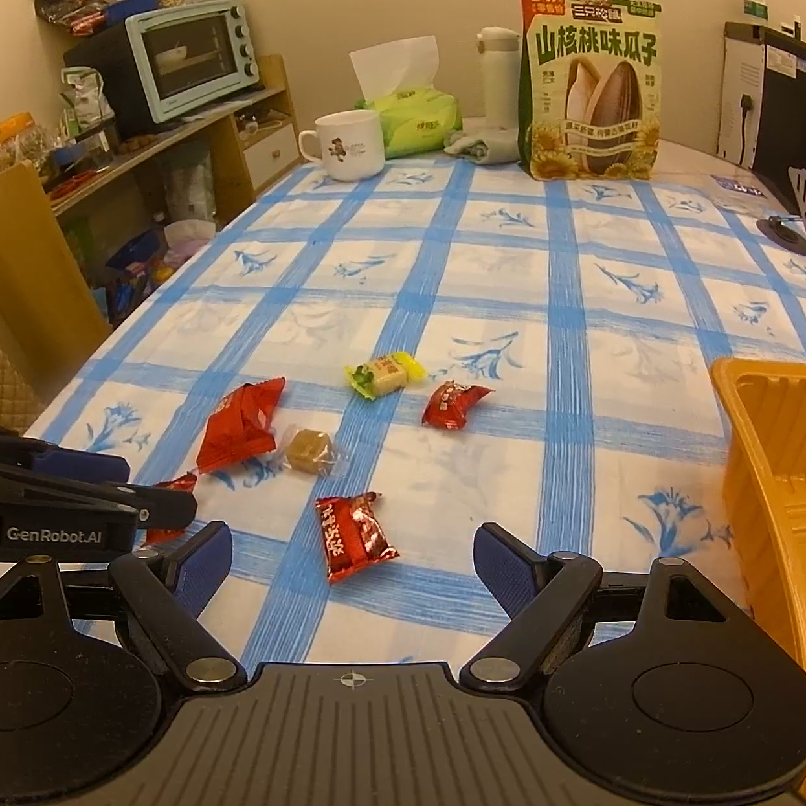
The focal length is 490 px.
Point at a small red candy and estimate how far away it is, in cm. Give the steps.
Position in the image: (454, 403)
Edges: (435, 390), (467, 415)
Apparent size = √((467 - 435)² + (415 - 390)²) = 41 px
Real size ≈ 2.3 cm
Depth = focal length · real size / apparent size = 490 · 2.3 / 41 = 27.5 cm
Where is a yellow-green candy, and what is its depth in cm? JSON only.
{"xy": [386, 374], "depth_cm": 29.2}
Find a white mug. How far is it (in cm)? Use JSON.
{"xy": [346, 144], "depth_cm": 53.0}
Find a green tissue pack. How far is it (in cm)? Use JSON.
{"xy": [412, 118], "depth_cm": 58.7}
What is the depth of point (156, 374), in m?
0.352
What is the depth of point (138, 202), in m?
1.254
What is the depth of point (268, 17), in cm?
102.2
